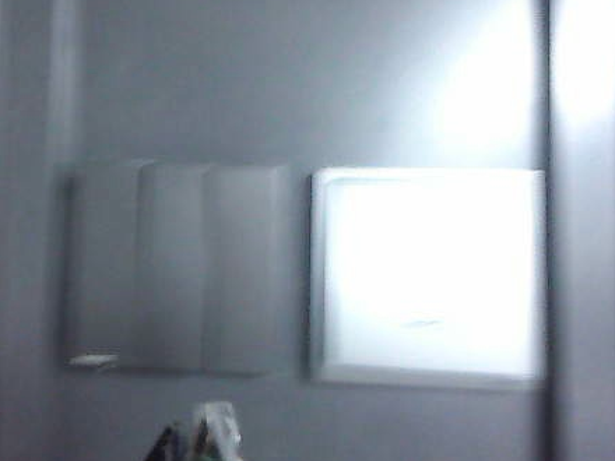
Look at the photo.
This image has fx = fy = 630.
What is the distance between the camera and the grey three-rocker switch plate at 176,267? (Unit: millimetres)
Somewhere near 312 mm.
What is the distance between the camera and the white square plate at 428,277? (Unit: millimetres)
Somewhere near 310 mm.
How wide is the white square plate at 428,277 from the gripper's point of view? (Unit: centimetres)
Close to 11.1 cm.
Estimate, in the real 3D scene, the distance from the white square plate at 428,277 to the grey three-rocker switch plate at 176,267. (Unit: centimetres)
Around 12.3 cm.
